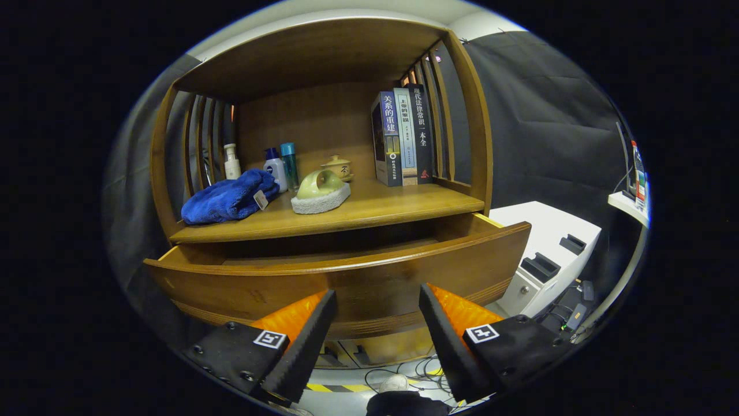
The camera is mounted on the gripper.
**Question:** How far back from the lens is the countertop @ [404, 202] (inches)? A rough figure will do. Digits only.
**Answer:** 11

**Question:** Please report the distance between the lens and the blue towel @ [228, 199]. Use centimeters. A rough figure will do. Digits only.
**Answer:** 24

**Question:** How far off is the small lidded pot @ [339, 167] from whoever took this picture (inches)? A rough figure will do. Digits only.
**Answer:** 18

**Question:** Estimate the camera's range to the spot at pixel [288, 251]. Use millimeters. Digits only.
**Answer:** 380

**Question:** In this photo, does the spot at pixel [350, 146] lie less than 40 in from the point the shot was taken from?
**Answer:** Yes

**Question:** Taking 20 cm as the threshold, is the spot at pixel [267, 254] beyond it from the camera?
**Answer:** Yes

